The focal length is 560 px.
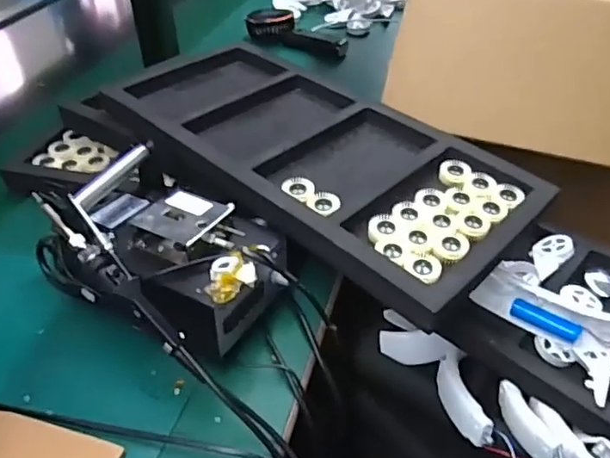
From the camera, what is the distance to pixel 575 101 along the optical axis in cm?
80.3

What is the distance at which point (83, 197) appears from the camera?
49.3 centimetres

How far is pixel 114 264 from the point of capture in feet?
1.534

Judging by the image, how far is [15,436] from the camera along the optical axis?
424 mm

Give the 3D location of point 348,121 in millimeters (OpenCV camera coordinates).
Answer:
(51, -127, 655)

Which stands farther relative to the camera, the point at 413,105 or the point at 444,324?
the point at 413,105

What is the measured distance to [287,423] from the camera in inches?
18.04

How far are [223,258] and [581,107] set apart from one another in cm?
62.4

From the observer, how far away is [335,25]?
3.461ft

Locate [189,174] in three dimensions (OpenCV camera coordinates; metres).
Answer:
(-0.127, -0.061, 0.625)

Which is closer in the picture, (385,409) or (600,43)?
(385,409)

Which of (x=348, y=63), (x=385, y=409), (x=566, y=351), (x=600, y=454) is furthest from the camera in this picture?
(x=348, y=63)

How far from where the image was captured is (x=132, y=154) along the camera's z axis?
542 mm

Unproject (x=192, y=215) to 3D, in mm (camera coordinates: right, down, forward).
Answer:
(-99, -12, 498)

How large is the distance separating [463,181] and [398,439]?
1.064ft

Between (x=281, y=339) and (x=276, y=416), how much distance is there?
0.073 meters

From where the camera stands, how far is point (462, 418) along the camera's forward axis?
526mm

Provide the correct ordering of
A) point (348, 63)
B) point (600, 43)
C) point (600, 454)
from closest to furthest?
point (600, 454) → point (600, 43) → point (348, 63)

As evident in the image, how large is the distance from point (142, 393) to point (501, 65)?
0.664 meters

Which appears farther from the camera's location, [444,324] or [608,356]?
[444,324]

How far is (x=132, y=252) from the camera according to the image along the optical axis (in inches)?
19.83

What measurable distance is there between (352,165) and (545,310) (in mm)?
244

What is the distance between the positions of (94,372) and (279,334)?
160mm
